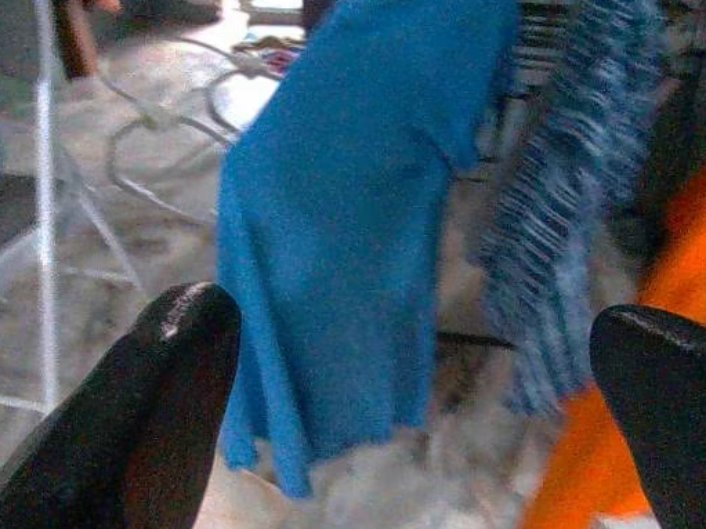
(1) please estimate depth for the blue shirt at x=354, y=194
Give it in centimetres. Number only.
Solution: 49.5
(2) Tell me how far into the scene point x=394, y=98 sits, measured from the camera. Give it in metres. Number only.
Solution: 0.479
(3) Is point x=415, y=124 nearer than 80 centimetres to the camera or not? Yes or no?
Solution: Yes
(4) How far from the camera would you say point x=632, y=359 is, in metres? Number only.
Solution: 0.087
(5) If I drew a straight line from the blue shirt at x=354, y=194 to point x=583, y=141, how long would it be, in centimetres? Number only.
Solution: 19.6
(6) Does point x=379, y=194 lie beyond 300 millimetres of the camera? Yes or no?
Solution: Yes
